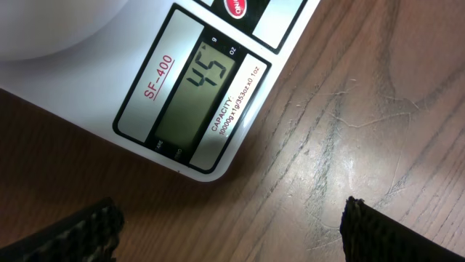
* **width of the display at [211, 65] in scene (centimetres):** 2.1
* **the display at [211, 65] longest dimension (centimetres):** 5.2
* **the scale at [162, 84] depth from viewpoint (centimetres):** 11.6
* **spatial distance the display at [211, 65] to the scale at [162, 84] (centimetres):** 2.6
